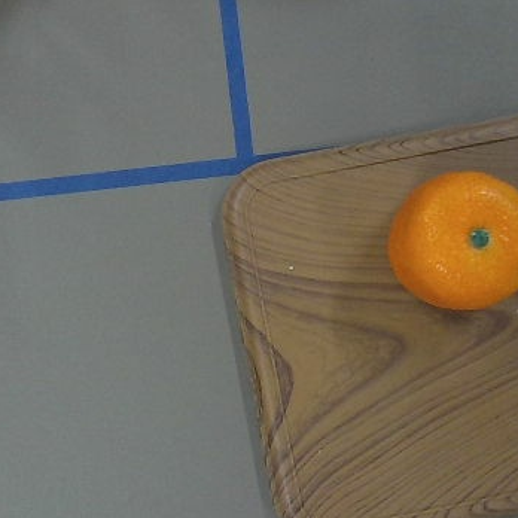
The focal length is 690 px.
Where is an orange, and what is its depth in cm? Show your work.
Position in the image: (463, 237)
Endpoints: (462, 171), (462, 308)
Span in the image = 308 - 171 = 137 px
True span ≈ 6.9 cm
Depth = focal length · true span / span in the image = 690 · 6.9 / 137 = 34.8 cm
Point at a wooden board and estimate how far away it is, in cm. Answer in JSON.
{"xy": [413, 417], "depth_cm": 37.8}
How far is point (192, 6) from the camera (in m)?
0.41
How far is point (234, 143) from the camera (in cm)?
40.0
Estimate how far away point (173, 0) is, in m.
0.41
